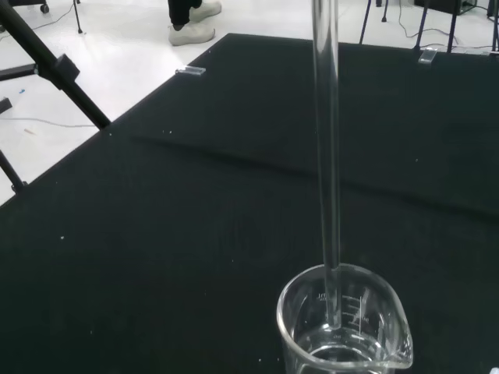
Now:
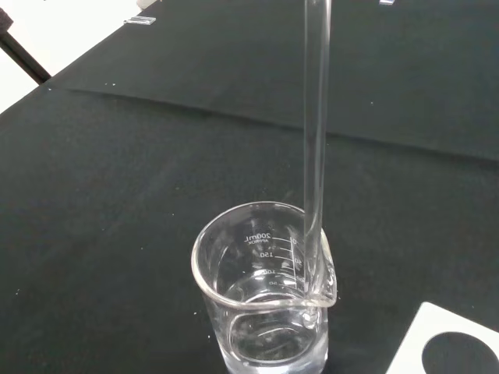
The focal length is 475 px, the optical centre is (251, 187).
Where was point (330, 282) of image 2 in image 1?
[407, 344]
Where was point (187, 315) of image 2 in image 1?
[251, 361]
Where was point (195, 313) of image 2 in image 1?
[259, 360]
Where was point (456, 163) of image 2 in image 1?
out of view
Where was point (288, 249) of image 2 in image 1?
[356, 307]
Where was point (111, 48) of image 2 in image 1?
[165, 97]
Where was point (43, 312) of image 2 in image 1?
[116, 351]
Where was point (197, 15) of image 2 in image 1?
[245, 68]
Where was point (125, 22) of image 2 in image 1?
[177, 71]
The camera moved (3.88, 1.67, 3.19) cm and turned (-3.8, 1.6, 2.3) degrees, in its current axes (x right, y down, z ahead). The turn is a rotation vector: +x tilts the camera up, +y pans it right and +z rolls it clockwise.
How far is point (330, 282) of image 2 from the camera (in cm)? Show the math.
Same point in image 1: (407, 344)
Lens distortion: small
Without the rotation = (407, 344) rotated by (3.8, -1.6, -2.3) degrees = (395, 303)
Disparity in x = 395 - 330 = 65 px
Pixels from centre = 395 - 251 = 144 px
Depth = (focal length * move right - pixels from centre * move ahead) / disparity = (475 * 3.88 - 144 * 3.19) / 65 = (1843 - 459.36) / 65 = 1383.64 / 65 = 21.3 cm
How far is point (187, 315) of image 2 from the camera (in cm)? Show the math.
Same point in image 1: (251, 361)
Lens distortion: small
Without the rotation = (251, 361) rotated by (3.8, -1.6, -2.3) degrees = (244, 326)
Disparity in x = 244 - 187 = 57 px
Pixels from centre = 244 - 251 = -7 px
Depth = (focal length * move right - pixels from centre * move ahead) / disparity = (475 * 3.88 - (-7) * 3.19) / 57 = (1843 - (-22.33)) / 57 = 1865.33 / 57 = 32.7 cm
